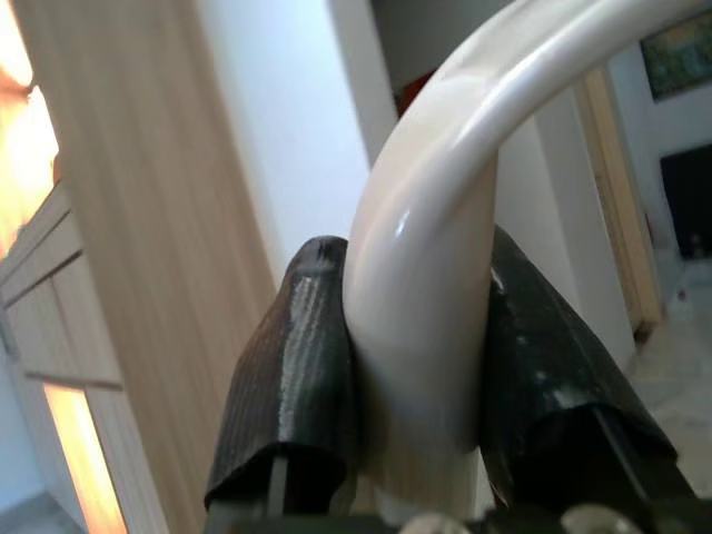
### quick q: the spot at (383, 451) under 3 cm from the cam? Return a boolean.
false

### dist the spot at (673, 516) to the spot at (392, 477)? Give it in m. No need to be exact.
0.05 m

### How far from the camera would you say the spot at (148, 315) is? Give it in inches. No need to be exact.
38 in

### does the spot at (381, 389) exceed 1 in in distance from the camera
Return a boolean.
true

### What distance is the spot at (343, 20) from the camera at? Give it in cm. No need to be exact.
91 cm

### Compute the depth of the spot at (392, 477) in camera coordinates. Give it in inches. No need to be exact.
3 in

